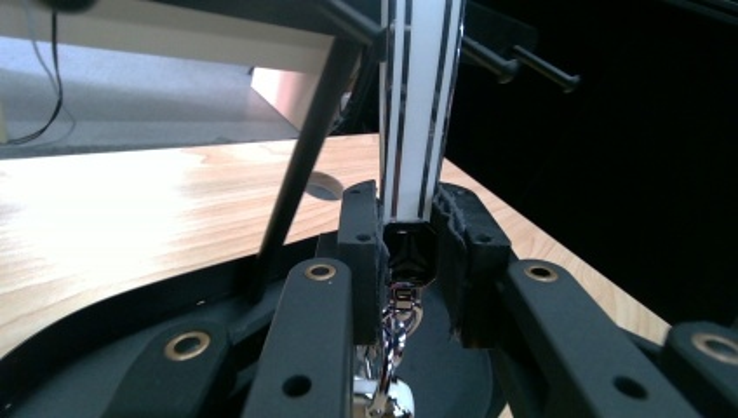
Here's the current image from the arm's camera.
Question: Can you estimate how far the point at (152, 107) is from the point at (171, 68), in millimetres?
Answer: 472 millimetres.

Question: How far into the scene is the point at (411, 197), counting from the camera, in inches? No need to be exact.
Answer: 4 inches.

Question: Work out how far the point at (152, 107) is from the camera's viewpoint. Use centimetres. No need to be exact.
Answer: 165 centimetres.

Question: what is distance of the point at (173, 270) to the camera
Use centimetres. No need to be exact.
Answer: 24 centimetres.

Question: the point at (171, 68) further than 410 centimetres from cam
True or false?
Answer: False.

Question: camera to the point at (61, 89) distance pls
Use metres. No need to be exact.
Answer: 1.49 metres.

